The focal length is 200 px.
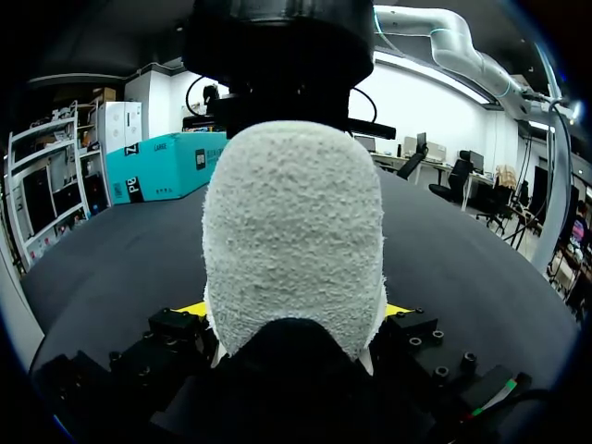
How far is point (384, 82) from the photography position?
2.463 m

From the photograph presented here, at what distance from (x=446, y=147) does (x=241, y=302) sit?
4503 millimetres

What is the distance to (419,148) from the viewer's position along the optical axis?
6.509 ft

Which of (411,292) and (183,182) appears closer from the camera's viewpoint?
(411,292)

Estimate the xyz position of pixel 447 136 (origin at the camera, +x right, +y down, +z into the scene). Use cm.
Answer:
(313.0, -185.1, 275.4)

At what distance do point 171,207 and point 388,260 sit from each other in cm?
39.9

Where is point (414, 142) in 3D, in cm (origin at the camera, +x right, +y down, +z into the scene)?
(213.9, -148.9, 275.3)

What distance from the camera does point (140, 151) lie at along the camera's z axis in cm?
33.8

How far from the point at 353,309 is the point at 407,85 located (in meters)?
4.098

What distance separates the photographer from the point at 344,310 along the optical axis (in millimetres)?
60

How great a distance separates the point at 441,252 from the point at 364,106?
3.349 meters

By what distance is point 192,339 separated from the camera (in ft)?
0.203

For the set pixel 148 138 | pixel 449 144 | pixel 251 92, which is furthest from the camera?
pixel 449 144

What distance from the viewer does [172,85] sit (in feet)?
8.221

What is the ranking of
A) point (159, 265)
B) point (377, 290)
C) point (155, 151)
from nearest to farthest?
point (377, 290)
point (159, 265)
point (155, 151)

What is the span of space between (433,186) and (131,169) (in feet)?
10.623

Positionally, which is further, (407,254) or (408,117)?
(408,117)

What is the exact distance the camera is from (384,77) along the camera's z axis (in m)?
2.418

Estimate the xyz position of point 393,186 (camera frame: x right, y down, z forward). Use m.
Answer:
(0.301, -0.123, 0.530)

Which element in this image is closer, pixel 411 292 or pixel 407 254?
pixel 411 292

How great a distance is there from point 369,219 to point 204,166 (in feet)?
1.820

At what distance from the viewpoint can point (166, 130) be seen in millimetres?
2769

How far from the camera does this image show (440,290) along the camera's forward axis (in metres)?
0.142
